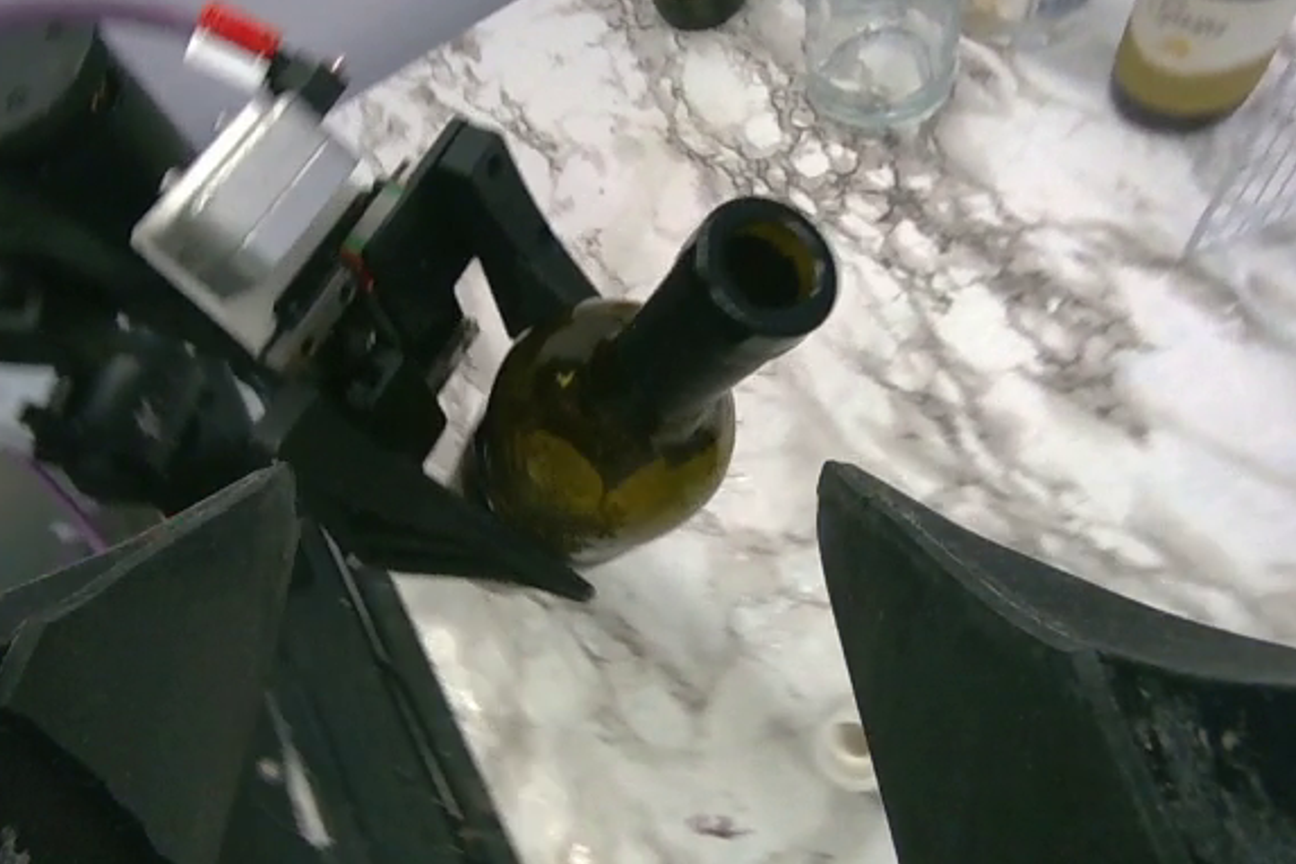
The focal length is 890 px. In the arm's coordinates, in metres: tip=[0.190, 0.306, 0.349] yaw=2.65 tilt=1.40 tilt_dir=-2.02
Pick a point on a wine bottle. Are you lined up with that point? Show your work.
Wine bottle: at (598, 446)
Where the gripper would land if it went straight down: (728, 749)
Offset right in the picture ≈ -0.008 m
Offset up in the picture ≈ 0.045 m
Picture right, in the arm's axes = (cos(yaw), sin(yaw)) = (cos(2.65), sin(2.65)) = (-0.882, 0.472)
Picture up, in the arm's axes = (-sin(yaw), cos(yaw)) = (-0.472, -0.882)
Move = offset right × picture right + offset up × picture up = -0.008 × (-0.882, 0.472) + 0.045 × (-0.472, -0.882) = (-0.014, -0.043) m
Target = tip + move = (0.190, 0.306) + (-0.014, -0.043) = (0.176, 0.263) m
Length of the move = √((-0.014)² + (-0.043)²) = 0.045 m
Lined up (within 0.02 m)? 0.045 ≥ 0.02, so no
